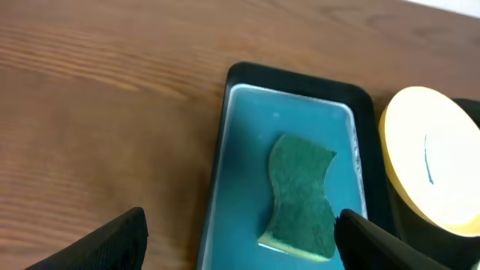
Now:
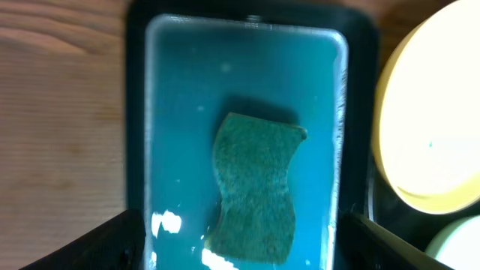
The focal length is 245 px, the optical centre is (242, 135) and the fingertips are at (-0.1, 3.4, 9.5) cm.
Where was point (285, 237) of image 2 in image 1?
[330, 232]
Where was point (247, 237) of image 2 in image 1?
[298, 225]
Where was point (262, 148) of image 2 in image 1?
[306, 157]
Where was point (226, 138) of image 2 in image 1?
[281, 148]
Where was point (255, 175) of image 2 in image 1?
[302, 175]
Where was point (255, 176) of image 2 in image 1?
[302, 176]
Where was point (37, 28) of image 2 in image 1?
[164, 83]
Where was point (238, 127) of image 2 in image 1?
[288, 142]
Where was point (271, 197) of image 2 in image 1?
[315, 197]
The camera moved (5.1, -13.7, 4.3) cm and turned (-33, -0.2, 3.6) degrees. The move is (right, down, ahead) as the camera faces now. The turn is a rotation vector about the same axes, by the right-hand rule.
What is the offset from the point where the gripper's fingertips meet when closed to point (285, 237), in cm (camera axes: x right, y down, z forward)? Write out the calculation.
Match in image 1: (330, 232)
Lens distortion: small
Corrected for the turn = (330, 232) rotated by (33, 0.2, -3.6) degrees = (328, 80)
Disparity in y = 80 - 237 = -157 px
Pixels from centre = 80 - 135 = -55 px
Depth = (focal length · move down - pixels from centre · move ahead) / disparity = (245 · (-13.7) - (-55) · 4.3) / (-157) = (-3356.5 - (-236.5)) / (-157) = -3120 / (-157) = 19.9 cm
Right of the camera = (x - centre x) · depth / focal length = (285 - 242) · 19.9 / 245 = 3.5 cm
Down from the camera = (y - centre y) · depth / focal length = (237 - 135) · 19.9 / 245 = 8.3 cm
From the fingertips = (right, down, depth) - fingertips = (3.5, 8.3, 19.9) - (-0.1, 3.4, 9.5) = (3.6, 4.9, 10.4) cm
Would the fingertips close on that exact spot? no
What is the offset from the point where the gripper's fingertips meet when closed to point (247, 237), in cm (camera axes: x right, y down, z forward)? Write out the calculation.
Match in image 1: (298, 225)
Lens distortion: small
Corrected for the turn = (298, 225) rotated by (33, 0.2, -3.6) degrees = (298, 76)
Disparity in y = 76 - 237 = -161 px
Pixels from centre = 76 - 135 = -59 px
Depth = (focal length · move down - pixels from centre · move ahead) / disparity = (245 · (-13.7) - (-59) · 4.3) / (-161) = (-3356.5 - (-253.7)) / (-161) = -3102.8 / (-161) = 19.3 cm
Right of the camera = (x - centre x) · depth / focal length = (247 - 242) · 19.3 / 245 = 0.4 cm
Down from the camera = (y - centre y) · depth / focal length = (237 - 135) · 19.3 / 245 = 8.0 cm
From the fingertips = (right, down, depth) - fingertips = (0.4, 8.0, 19.3) - (-0.1, 3.4, 9.5) = (0.5, 4.6, 9.8) cm
Would the fingertips close on that exact spot? no
